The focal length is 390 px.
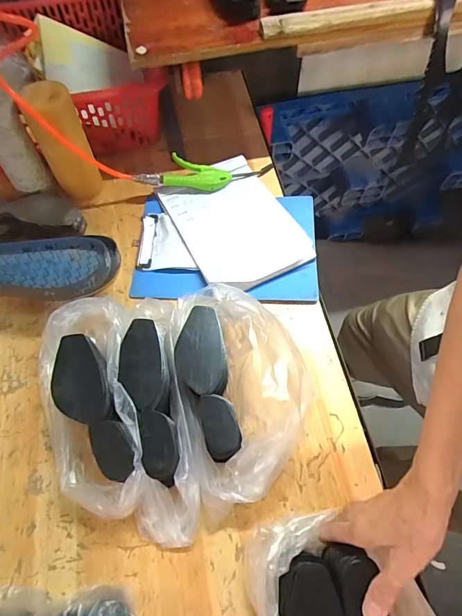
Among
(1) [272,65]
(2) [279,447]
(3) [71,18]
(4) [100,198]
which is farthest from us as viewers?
(1) [272,65]

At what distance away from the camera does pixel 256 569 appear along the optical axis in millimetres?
453

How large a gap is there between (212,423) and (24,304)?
390 mm

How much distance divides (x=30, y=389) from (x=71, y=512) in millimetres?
188

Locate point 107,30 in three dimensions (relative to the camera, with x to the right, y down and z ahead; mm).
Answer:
(-287, -644, 911)

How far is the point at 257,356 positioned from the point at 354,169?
3.793 ft

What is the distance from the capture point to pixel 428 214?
5.320ft

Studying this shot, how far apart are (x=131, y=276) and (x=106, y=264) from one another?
7.7 centimetres

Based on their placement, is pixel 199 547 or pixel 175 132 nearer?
pixel 199 547

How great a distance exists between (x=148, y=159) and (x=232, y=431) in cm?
61.6

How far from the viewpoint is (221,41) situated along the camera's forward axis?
0.649 m

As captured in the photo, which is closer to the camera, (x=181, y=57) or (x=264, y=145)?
(x=181, y=57)

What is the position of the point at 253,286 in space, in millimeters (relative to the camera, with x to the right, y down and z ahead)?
(38, -36, 661)

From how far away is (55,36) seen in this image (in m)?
0.802

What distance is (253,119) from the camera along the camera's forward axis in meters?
0.891

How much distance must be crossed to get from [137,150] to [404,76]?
872 millimetres

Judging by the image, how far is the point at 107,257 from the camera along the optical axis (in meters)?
0.623

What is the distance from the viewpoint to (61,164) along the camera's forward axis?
681 millimetres

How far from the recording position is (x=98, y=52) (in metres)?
0.836

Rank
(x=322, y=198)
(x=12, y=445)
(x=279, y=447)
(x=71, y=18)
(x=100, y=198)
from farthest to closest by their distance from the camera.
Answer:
(x=322, y=198)
(x=71, y=18)
(x=100, y=198)
(x=12, y=445)
(x=279, y=447)

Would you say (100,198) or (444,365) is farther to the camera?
(100,198)

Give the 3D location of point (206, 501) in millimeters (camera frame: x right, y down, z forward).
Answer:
(-31, 243, 495)

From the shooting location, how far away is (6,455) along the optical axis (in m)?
0.547
